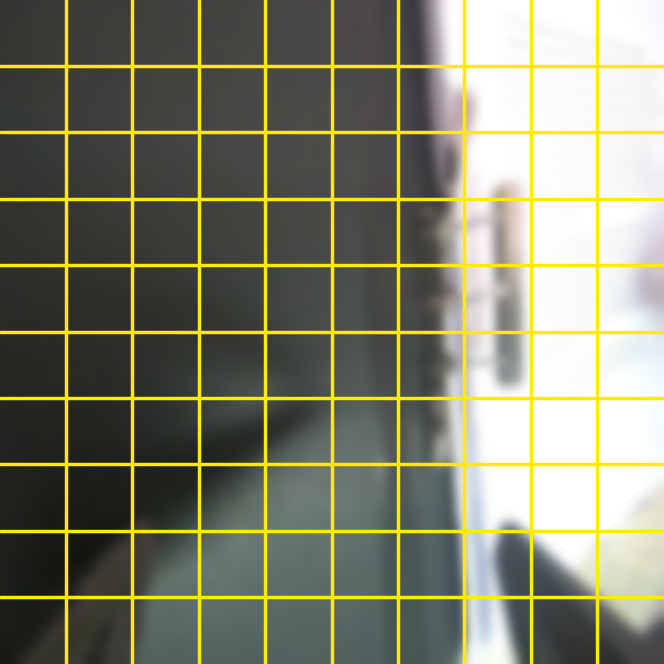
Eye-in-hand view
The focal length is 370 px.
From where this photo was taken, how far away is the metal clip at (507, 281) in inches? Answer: The metal clip at (507, 281) sits about 5.1in away.
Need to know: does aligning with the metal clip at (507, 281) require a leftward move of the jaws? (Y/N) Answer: N
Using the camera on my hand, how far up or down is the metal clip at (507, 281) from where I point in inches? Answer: Go 1.7in up.
